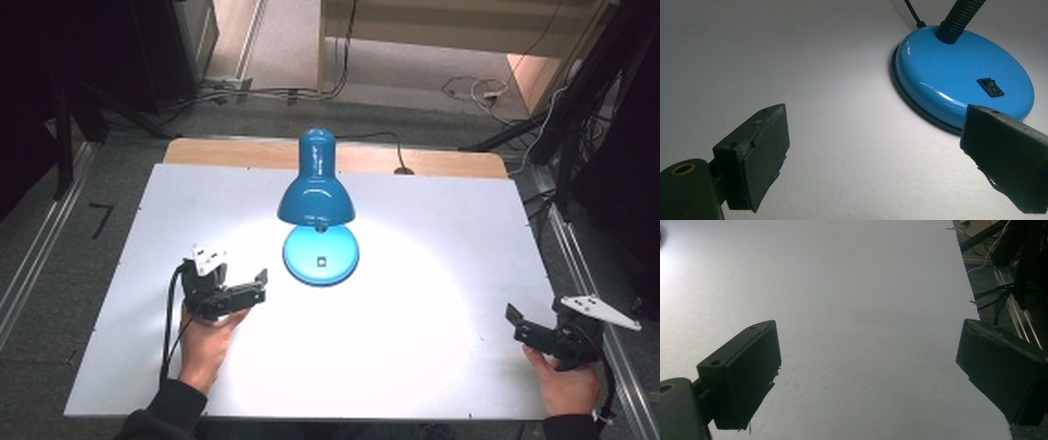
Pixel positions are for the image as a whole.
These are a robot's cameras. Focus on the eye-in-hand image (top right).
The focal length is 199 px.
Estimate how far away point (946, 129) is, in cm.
17.2
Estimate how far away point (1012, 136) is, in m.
0.070
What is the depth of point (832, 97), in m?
0.176
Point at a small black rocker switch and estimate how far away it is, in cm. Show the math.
Location: (990, 86)
Opposite edges: (984, 79), (999, 97)
Apparent size = sqrt((999 - 984)^2 + (97 - 79)^2) = 23 px
Real size: about 2.0 cm
Distance = focal length * real size / apparent size = 199 * 2.0 / 23 = 17.3 cm
